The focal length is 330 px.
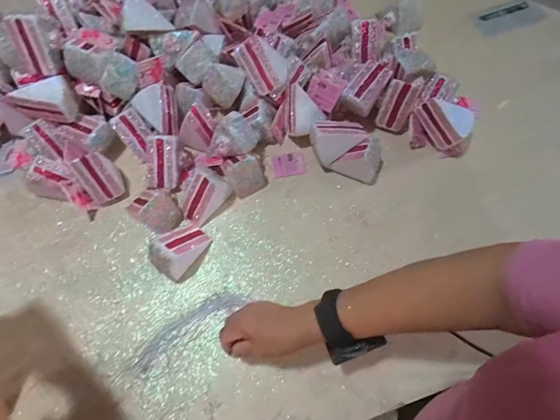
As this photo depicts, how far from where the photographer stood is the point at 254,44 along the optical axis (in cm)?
56.9

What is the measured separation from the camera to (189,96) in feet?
2.111

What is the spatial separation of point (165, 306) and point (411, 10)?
903mm

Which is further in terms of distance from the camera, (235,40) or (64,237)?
(235,40)

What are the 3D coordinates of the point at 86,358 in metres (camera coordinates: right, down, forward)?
(-0.288, 0.221, 0.490)

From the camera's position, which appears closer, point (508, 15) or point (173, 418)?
point (173, 418)

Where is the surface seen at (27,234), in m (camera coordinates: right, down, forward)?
(-0.449, 0.044, 0.586)

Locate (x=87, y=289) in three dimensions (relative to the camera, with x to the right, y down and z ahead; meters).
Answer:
(-0.318, 0.131, 0.545)

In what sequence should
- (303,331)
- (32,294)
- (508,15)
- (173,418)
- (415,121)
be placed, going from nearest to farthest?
1. (303,331)
2. (173,418)
3. (32,294)
4. (415,121)
5. (508,15)

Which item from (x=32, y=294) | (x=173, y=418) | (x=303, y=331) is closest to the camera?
(x=303, y=331)

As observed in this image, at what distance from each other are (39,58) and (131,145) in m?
0.200

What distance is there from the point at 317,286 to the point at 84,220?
1.415ft

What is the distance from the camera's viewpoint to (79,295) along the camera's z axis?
21.29 inches

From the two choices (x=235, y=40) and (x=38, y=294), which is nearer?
(x=38, y=294)

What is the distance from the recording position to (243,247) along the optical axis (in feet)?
1.847

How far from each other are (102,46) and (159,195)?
0.983 feet

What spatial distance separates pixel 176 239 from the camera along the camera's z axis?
526 millimetres

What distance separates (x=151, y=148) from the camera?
1.911 feet

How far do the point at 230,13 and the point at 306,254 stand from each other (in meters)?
0.504

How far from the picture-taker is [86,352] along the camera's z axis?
19.46 inches

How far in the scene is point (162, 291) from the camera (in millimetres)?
535

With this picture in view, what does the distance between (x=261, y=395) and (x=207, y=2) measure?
700 mm

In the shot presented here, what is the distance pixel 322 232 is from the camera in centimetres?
58.2
